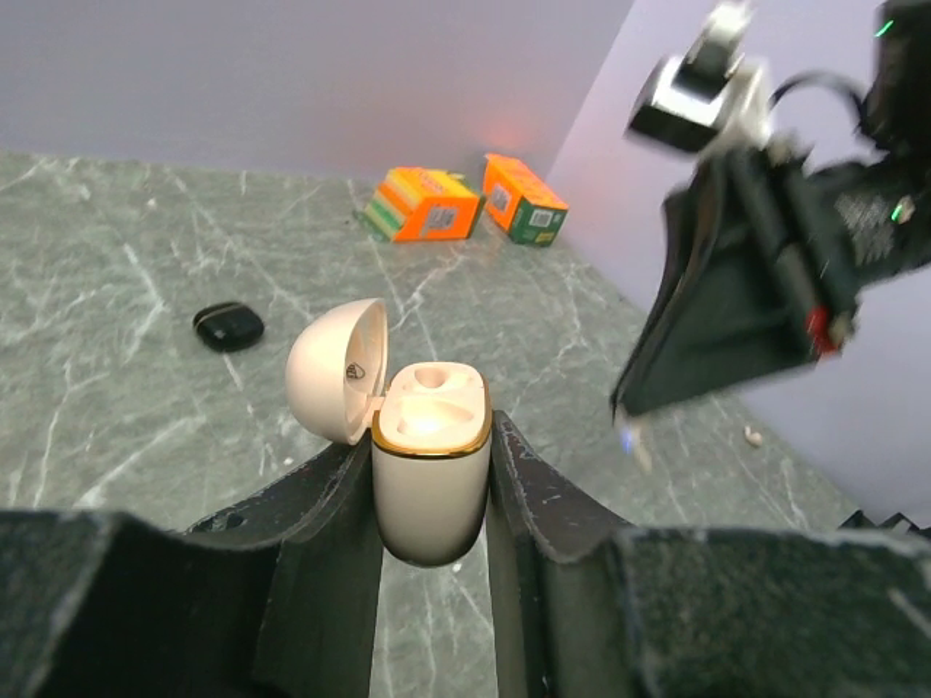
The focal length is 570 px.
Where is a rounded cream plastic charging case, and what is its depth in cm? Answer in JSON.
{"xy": [431, 420], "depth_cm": 11.2}
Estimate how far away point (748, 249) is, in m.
0.241
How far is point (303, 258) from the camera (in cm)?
61.9
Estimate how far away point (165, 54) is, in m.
0.591
